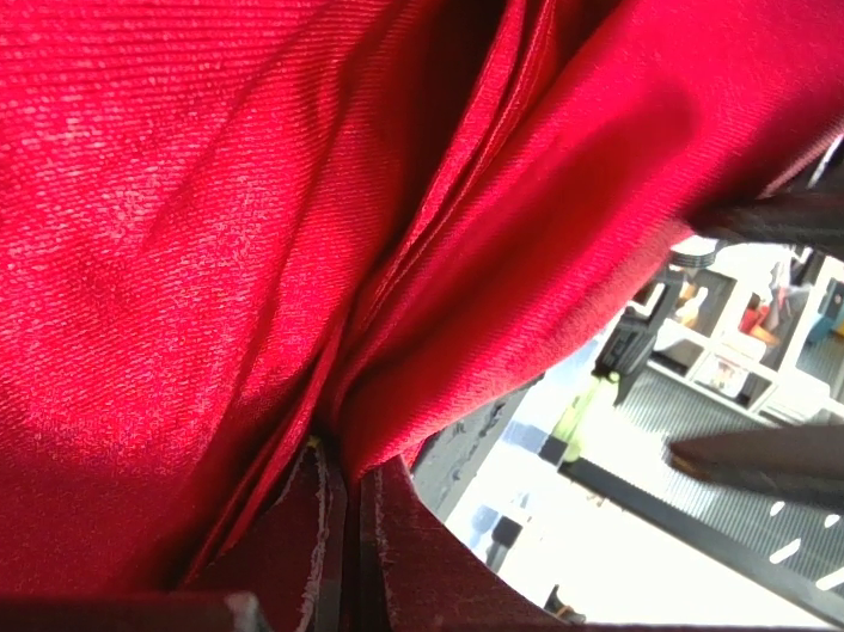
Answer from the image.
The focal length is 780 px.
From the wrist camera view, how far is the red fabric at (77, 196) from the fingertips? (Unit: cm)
8.4 centimetres
